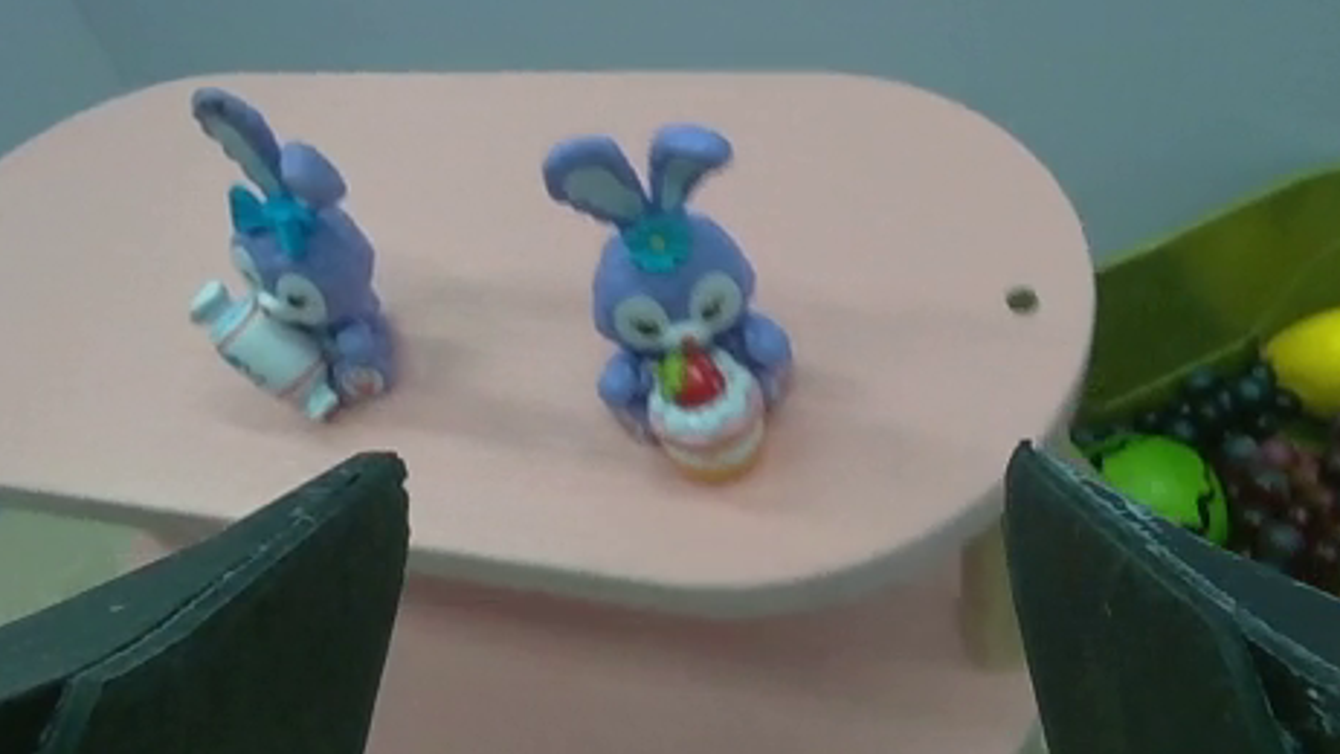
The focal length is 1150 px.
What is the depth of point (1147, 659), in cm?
9.9
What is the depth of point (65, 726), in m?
0.070
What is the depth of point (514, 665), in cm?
43.1
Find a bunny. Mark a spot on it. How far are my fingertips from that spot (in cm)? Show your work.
Where the fingertips would meet: at (699, 474), depth ~ 14.9 cm
Bunny: at (303, 253), depth ~ 27.6 cm
Ahead = object depth - fingertip depth = 27.6 - 14.9 = 12.7 cm
Right of the fingertips ~ -9.7 cm
Down from the fingertips ~ -3.8 cm
Straight-line distance = sqrt(ahead**2 + right**2 + down**2) = sqrt(12.7**2 + (-9.7)**2 + (-3.8)**2) = 16.4 cm
